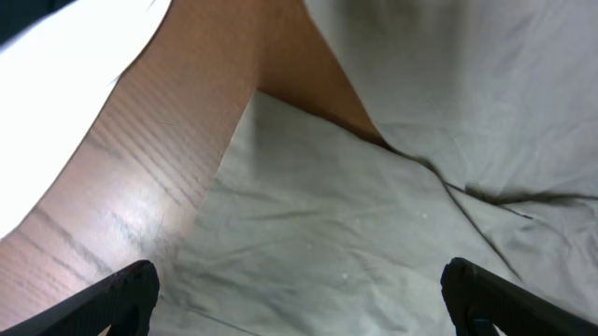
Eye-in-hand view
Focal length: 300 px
depth check: the surface at [59, 204] vs the surface at [537, 258], which is farther
surface at [537, 258]
For this image, determine the depth of the surface at [527, 154]. Report lengths in m.
0.286
Seen from the camera, which is farther off, the surface at [573, 75] or the surface at [564, 299]?
surface at [564, 299]
how far away is the surface at [527, 154] from the surface at [532, 45]
Report lengths in m.
0.099
Guess how far the surface at [387, 219] is from the lens. Report lengths in m.
0.266
What is the direct line distance between the surface at [387, 219] and the surface at [59, 204]? Report lengths in m.
0.253
Tell me the distance from the viewpoint to the surface at [532, 45]. Report lengths in m.
0.269
Estimate the real-world distance between the surface at [564, 299] and the surface at [573, 75]. Report lengths in m.
0.235
